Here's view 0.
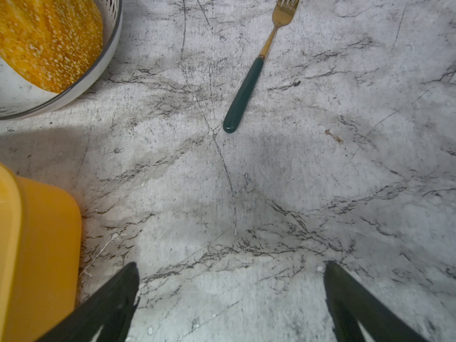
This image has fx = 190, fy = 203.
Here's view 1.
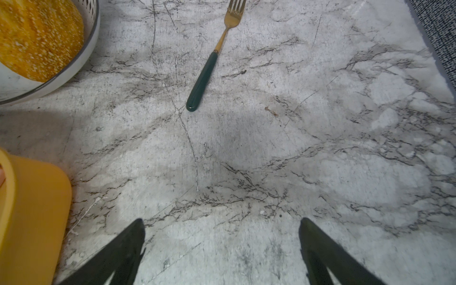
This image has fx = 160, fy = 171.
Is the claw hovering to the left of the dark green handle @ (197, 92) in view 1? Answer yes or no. No
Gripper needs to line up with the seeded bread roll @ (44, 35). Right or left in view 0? left
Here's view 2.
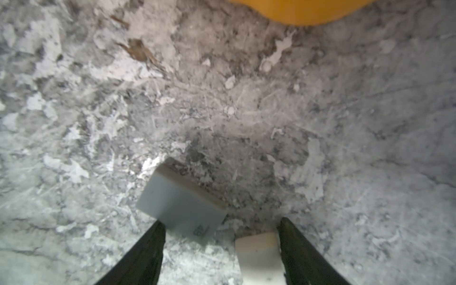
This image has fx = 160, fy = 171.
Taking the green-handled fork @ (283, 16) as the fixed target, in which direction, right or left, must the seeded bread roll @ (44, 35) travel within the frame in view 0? right
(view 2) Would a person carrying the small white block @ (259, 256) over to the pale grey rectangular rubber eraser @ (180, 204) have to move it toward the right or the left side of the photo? left
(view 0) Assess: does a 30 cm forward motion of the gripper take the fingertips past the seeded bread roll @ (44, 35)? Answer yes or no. Yes
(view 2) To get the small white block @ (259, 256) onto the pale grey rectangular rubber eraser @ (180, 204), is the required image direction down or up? up
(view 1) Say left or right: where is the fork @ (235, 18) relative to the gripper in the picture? right
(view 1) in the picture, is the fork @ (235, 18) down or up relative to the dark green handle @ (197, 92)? up
